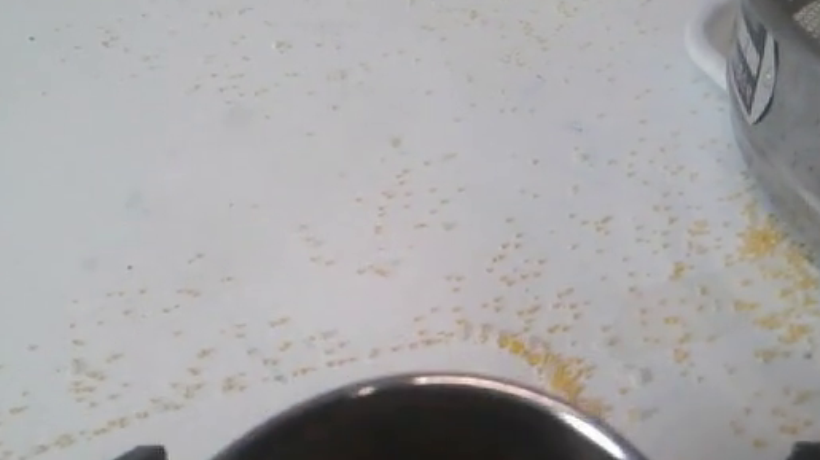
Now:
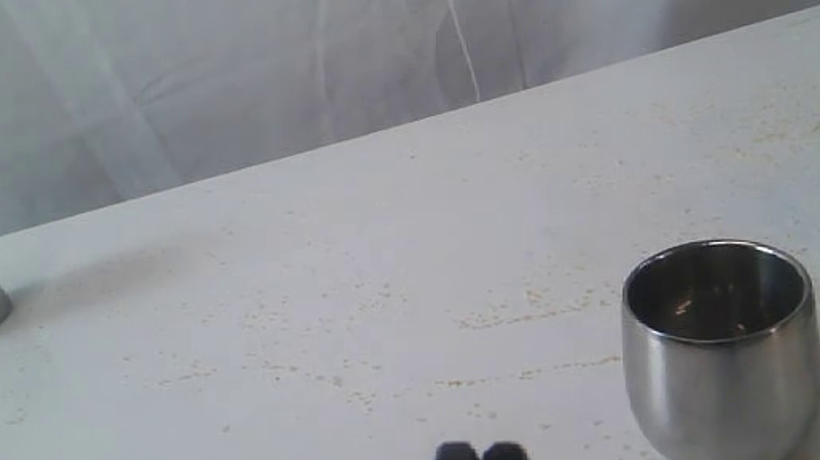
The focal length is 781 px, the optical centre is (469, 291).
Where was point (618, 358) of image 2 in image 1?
out of view
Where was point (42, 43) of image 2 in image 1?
out of view
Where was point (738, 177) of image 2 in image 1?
[478, 68]
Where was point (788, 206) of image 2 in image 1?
[568, 123]
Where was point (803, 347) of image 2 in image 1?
out of view
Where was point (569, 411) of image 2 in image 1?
out of view
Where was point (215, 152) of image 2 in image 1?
out of view
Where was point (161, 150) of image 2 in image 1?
out of view
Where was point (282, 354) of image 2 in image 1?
out of view
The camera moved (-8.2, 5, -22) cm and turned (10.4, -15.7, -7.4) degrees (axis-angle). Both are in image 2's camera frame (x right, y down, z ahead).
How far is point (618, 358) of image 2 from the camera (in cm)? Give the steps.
In image 1: out of view, so can't triangulate
Depth ≈ 38.2 cm
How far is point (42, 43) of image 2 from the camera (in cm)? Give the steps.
In image 1: out of view, so can't triangulate
Depth ≈ 73.2 cm
